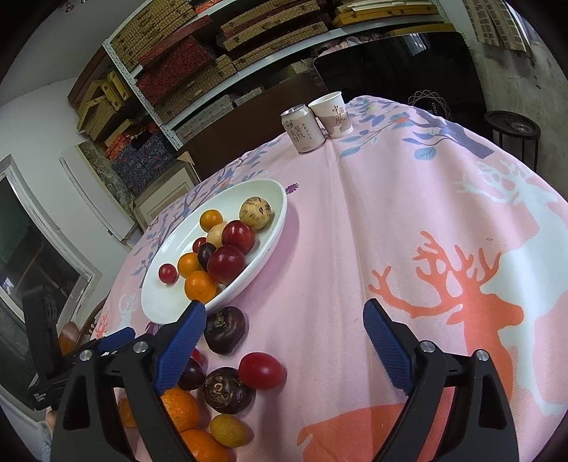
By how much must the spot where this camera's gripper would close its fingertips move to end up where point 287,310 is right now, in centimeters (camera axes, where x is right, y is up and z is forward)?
(0.0, -2.1, 5.3)

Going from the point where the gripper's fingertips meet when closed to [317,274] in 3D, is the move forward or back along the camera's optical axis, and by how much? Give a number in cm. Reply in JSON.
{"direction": "forward", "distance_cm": 6.3}

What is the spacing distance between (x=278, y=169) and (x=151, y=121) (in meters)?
1.51

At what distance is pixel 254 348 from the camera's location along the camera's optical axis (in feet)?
0.56

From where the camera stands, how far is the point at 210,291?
0.705ft

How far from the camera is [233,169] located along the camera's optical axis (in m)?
0.56

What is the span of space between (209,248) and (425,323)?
21.9cm

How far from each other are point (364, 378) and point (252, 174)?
0.44 metres

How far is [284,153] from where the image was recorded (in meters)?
0.46

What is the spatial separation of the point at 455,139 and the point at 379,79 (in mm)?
910

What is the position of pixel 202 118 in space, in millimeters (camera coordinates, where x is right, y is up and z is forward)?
(-490, 731, 1070)

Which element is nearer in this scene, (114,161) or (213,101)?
(213,101)

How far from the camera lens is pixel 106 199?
1.17 meters

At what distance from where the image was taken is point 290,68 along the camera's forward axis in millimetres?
902

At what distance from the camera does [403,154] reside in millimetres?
225

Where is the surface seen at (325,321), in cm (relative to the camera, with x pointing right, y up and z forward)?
(3.0, -5.9, 15.4)

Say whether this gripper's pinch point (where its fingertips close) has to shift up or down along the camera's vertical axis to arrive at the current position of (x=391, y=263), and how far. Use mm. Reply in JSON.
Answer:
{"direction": "up", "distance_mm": 21}

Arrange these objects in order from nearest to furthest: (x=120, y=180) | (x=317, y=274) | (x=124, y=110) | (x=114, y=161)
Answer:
(x=317, y=274), (x=124, y=110), (x=114, y=161), (x=120, y=180)

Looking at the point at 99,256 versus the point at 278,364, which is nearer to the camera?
the point at 278,364

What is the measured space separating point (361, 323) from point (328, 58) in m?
1.11

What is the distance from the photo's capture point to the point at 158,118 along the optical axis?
1001mm

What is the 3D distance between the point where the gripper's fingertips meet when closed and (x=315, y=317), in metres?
0.04

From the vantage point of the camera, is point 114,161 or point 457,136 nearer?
point 457,136

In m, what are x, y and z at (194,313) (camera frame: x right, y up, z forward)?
(-0.044, -0.034, 0.095)

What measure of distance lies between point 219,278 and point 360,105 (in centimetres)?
53.3

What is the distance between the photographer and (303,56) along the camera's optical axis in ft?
2.94

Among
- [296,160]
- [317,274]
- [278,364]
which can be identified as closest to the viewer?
[278,364]
